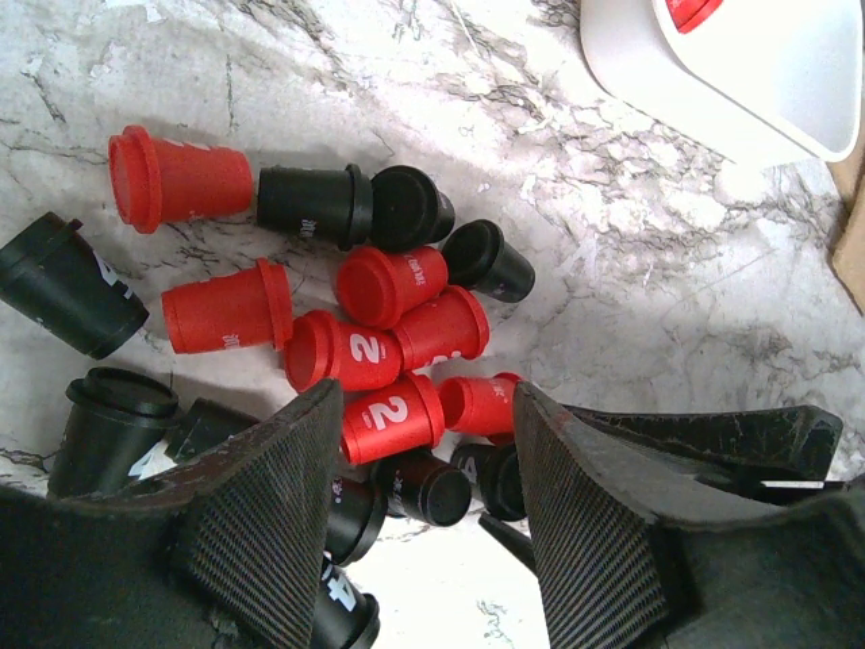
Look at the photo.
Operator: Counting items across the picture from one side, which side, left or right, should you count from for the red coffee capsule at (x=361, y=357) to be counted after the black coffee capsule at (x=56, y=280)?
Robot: left
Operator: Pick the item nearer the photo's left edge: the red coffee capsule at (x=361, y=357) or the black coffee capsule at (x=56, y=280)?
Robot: the black coffee capsule
